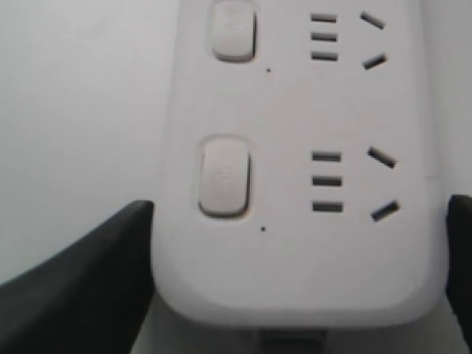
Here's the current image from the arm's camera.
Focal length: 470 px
- Planning a pinch grasp on the end switch: how wide is it (cm)? Answer in JSON.
- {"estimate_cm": 1.1}
- What's the 3D distance the power strip seen at column 297, row 107 to the end switch seen at column 226, row 175 (cm)? Answer in JSON.
- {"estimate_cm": 2.5}
- From the image, estimate how long the end switch really is. Give it in cm. Answer in JSON.
- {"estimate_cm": 1.8}
